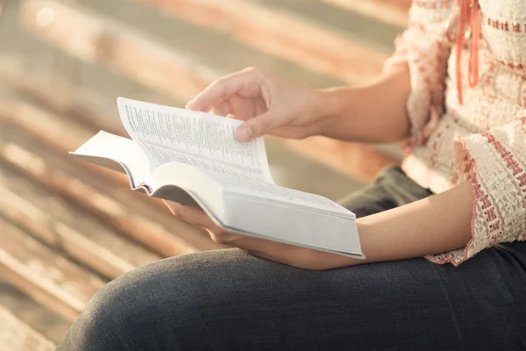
Prompt: Tell me how far into the scene the book page at <193, 139> sits, measured from the camera.
Response: Approximately 98.9 cm

Prompt: How much distance separates the camera from the open book?
Response: Approximately 87.5 cm

Prompt: How far is the spot at pixel <278, 234> away from the open book at <218, 176>?
Response: Approximately 6.8 cm

Prompt: Work out how far the spot at pixel <278, 234> is from the camera's viewpoint.
Response: Approximately 85.9 cm

Prompt: Depth of the spot at pixel <486, 174> from the viewer?
Response: Approximately 93.5 cm

Prompt: Where along the depth axis is the spot at pixel <485, 195>, counting from the camera?
Response: Approximately 93.1 cm

Prompt: What's the z-distance of the spot at pixel <339, 277> from the camera?
Response: Approximately 92.5 cm

